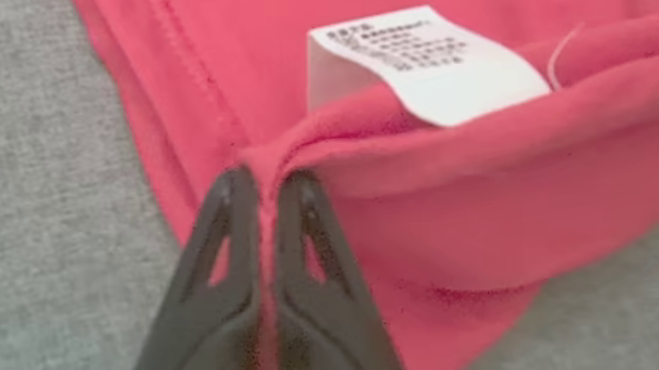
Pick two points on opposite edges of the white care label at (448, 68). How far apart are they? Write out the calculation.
Physical size ≈ 3.9 cm
Edge pixels: (308, 51), (544, 81)
Size in pixels = √((544 − 308)² + (81 − 51)²) = 238 px
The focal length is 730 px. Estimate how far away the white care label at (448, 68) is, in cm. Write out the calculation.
Depth = focal length × physical size / size in pixels = 730 × 3.9 / 238 = 12.0 cm
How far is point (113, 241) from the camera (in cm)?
13.0
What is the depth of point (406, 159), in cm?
10.9
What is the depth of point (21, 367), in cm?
11.8
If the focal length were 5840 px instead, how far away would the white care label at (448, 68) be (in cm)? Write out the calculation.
Depth = focal length × physical size / size in pixels = 5840 × 3.9 / 238 = 95.7 cm
